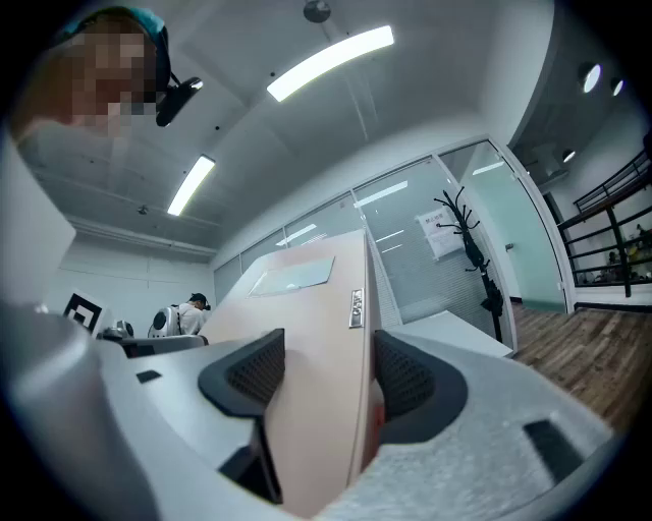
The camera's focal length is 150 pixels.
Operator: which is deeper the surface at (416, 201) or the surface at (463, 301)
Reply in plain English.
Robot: It's the surface at (416, 201).
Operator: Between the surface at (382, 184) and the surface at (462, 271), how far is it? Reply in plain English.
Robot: Straight line: 1.23 meters.
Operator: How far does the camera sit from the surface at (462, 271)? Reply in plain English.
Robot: Somewhere near 1.13 meters.
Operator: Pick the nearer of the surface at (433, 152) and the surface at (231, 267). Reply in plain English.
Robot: The surface at (433, 152) is nearer.
